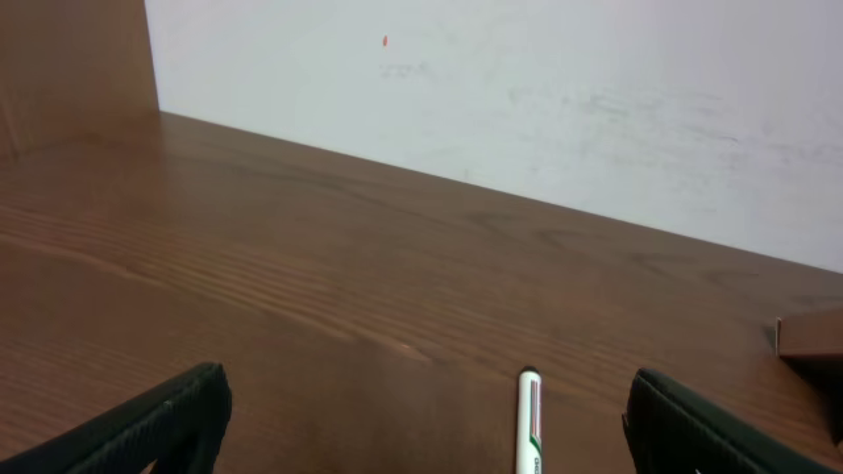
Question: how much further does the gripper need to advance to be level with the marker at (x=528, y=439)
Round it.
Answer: Something like 4 in.

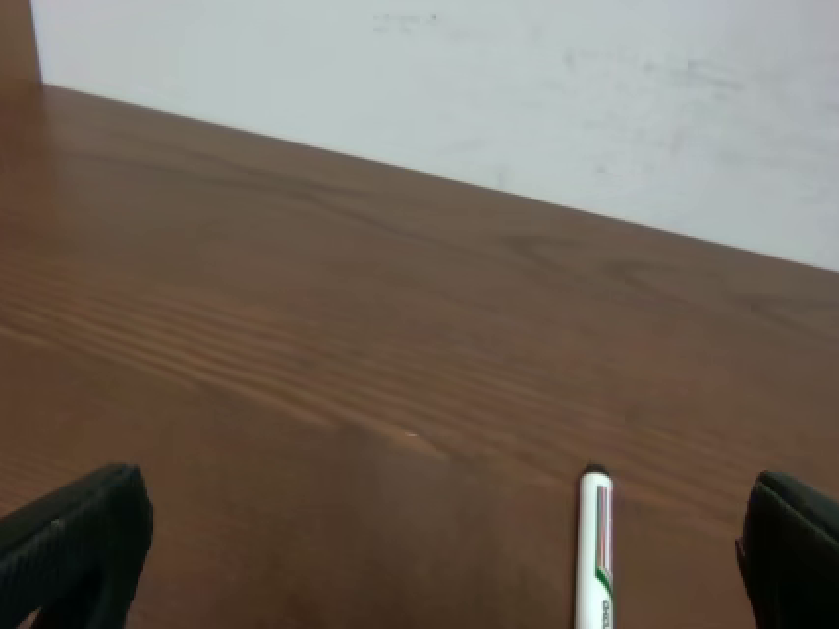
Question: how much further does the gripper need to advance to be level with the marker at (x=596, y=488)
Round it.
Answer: Something like 6 in.

